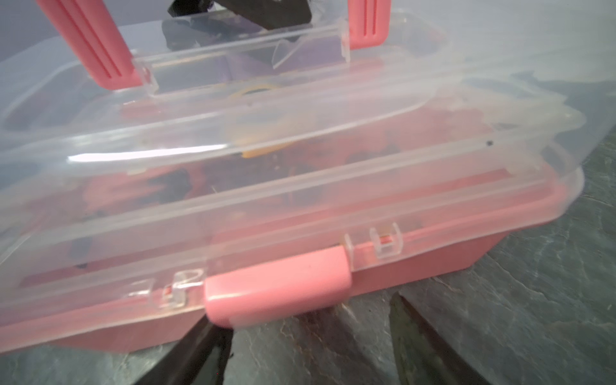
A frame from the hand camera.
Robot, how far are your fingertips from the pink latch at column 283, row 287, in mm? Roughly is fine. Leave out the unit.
35
